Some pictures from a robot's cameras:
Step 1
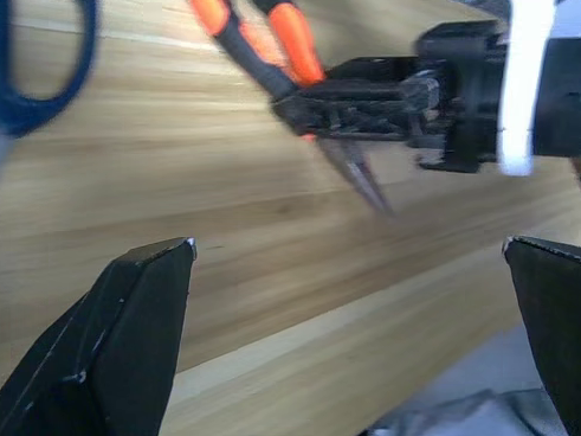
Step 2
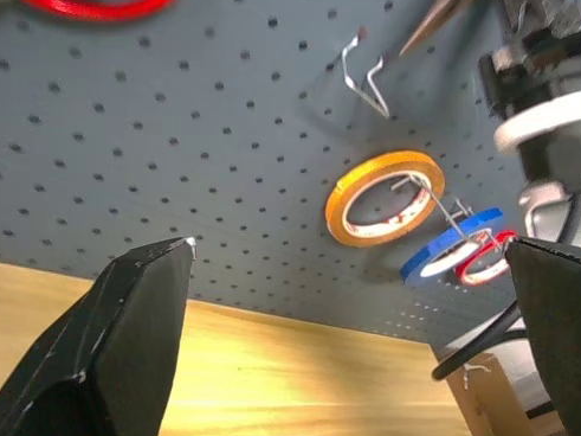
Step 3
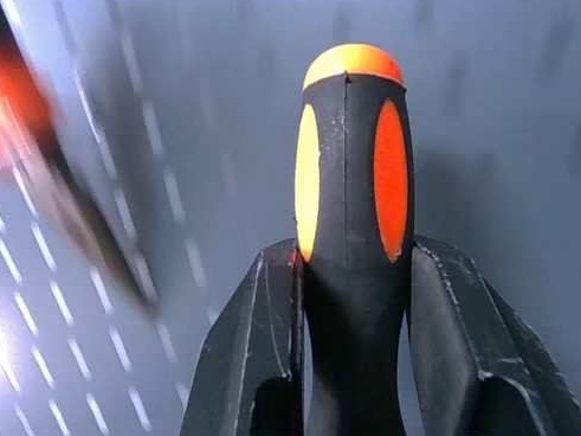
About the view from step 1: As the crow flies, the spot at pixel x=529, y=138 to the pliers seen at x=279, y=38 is 15 cm.
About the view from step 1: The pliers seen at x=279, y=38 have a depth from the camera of 26 cm.
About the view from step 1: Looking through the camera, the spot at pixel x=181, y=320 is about 10 cm away.
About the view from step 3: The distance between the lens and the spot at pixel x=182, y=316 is 16 cm.
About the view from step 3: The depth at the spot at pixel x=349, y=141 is 8 cm.
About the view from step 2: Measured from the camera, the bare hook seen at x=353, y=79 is 29 cm away.
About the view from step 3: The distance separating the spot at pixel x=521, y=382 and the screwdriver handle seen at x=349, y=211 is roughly 4 cm.
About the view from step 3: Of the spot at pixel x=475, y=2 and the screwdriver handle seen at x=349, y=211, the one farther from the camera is the spot at pixel x=475, y=2.
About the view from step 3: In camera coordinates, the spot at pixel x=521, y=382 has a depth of 6 cm.
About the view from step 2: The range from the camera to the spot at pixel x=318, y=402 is 46 cm.
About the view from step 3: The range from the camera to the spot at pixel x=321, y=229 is 9 cm.
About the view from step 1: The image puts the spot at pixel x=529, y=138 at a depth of 16 cm.
